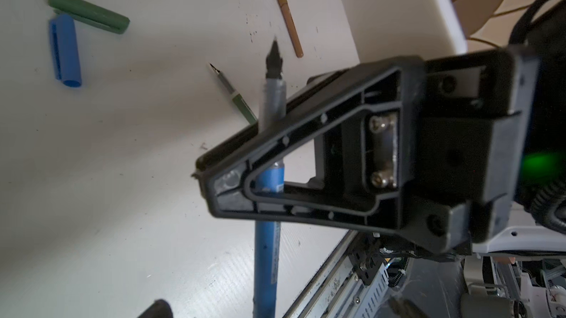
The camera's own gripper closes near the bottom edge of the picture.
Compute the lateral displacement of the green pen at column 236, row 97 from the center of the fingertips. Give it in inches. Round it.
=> left 2
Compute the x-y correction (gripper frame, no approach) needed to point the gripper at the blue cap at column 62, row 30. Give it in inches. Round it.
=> left 7, then up 4
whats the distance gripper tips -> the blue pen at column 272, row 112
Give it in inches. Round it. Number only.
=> 3
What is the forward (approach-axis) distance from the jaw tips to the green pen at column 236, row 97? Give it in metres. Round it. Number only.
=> 0.25
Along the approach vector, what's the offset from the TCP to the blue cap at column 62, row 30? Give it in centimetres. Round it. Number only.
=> 17
